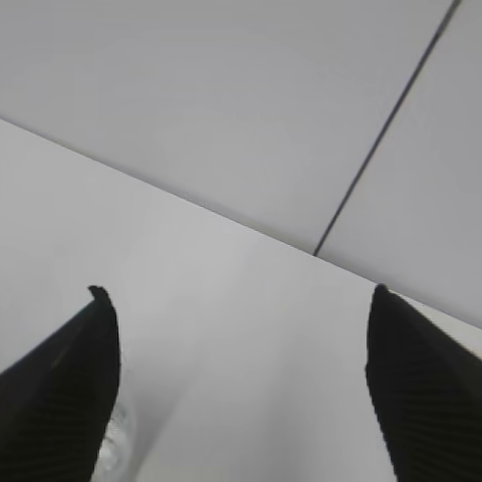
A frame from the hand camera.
| offset from gripper axis to the bottle seen at (x=117, y=442) | left: 8.2 centimetres, then down: 19.8 centimetres |
| the bottle seen at (x=117, y=442) camera range | 33.2 centimetres |
